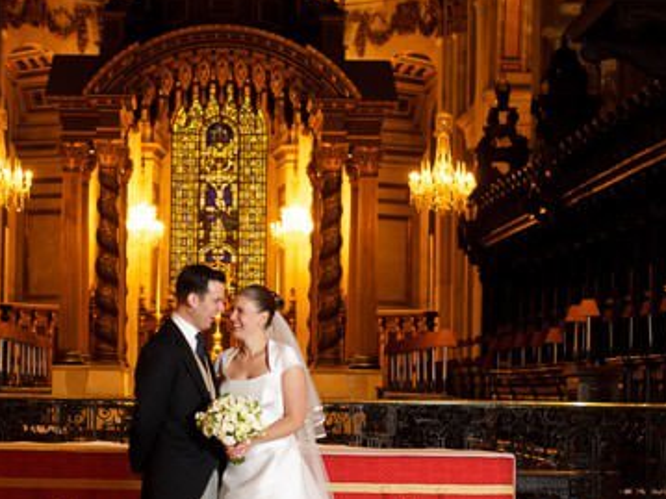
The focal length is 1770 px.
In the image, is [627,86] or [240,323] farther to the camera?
[627,86]

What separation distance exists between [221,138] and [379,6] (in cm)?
470

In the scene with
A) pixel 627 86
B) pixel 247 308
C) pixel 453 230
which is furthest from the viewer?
pixel 453 230

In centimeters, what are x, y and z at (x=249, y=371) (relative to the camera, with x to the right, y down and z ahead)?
(-32, 48, 689)

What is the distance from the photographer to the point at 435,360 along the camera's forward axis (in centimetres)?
2692

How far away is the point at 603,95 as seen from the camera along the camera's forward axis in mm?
26491

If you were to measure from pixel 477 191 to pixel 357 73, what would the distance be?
9.11 feet

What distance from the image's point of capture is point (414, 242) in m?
42.8

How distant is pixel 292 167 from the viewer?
38673mm

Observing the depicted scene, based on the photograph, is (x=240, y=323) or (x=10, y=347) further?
(x=10, y=347)

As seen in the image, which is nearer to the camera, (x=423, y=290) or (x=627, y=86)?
(x=627, y=86)

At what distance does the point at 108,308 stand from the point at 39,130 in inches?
699

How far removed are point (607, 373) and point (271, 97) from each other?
37.4ft

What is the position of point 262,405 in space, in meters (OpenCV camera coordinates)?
(-0.27, 0.60, 6.82)

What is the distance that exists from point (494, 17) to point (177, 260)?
367 inches

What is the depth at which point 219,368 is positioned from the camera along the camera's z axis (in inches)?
277

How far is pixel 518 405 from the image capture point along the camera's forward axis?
38.7 feet

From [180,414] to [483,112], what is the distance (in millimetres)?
27542

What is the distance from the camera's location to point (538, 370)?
21601mm

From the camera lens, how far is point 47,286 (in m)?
42.5

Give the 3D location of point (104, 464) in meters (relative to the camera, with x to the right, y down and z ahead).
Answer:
(-1.06, 1.00, 8.18)

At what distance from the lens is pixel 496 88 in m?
27.9

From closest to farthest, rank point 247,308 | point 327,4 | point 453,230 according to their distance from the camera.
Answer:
point 247,308
point 327,4
point 453,230
